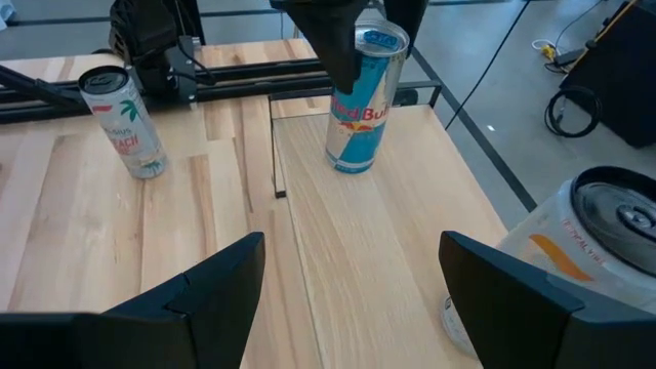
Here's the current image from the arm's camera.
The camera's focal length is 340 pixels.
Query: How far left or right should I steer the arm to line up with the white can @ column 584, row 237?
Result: right 93 mm
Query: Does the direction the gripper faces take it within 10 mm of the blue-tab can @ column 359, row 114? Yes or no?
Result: no
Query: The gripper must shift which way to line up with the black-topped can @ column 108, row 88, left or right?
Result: left
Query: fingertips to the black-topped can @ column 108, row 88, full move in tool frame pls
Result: left 258 mm, then up 28 mm, then forward 298 mm
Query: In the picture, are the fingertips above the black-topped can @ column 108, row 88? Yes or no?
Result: no
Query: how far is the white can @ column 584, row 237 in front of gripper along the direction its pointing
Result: 21 mm
